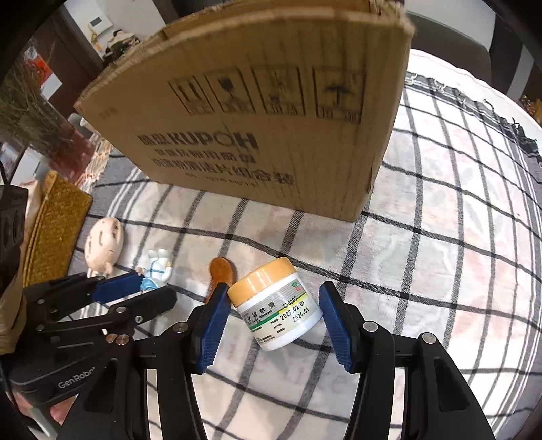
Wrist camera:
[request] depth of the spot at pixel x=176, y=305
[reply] About 171 millimetres from the camera.
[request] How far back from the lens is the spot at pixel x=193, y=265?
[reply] I'd say 181 millimetres.
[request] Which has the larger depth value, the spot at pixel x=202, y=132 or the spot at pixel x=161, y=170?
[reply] That's the spot at pixel x=161, y=170.
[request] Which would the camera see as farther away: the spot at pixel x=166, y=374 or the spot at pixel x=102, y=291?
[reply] The spot at pixel x=102, y=291.
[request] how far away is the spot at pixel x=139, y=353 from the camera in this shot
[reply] Maybe 60 millimetres.
